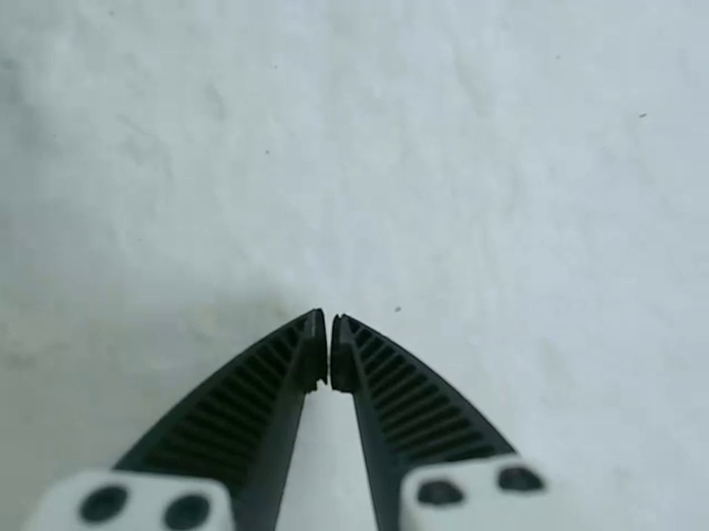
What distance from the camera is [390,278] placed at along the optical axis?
0.16 meters

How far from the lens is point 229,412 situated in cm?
9.4

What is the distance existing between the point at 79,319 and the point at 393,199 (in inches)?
3.91

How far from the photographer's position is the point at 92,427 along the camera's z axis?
0.464 ft

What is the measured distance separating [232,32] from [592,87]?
0.395 ft

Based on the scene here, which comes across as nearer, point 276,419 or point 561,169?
point 276,419

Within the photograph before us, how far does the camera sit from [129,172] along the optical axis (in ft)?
0.48

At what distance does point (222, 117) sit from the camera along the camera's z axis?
150mm

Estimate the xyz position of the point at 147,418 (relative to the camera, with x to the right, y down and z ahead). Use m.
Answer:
(-0.063, 0.044, 0.144)

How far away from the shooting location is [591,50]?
17.3 cm

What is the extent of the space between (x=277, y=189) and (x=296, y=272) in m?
0.03

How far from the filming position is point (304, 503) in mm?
150

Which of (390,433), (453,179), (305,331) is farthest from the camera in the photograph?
(453,179)

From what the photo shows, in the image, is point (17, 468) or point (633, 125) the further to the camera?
point (633, 125)

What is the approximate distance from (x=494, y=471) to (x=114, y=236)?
0.400 ft

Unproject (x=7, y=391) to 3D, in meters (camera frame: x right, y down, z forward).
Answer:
(-0.096, 0.033, 0.133)

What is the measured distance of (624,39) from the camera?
0.574ft

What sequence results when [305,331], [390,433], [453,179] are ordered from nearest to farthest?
1. [390,433]
2. [305,331]
3. [453,179]

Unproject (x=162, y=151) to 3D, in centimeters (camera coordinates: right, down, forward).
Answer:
(-6.1, -3.4, 14.7)

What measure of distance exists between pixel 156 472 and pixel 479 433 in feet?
0.18

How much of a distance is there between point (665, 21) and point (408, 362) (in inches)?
6.30

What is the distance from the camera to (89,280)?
0.473ft
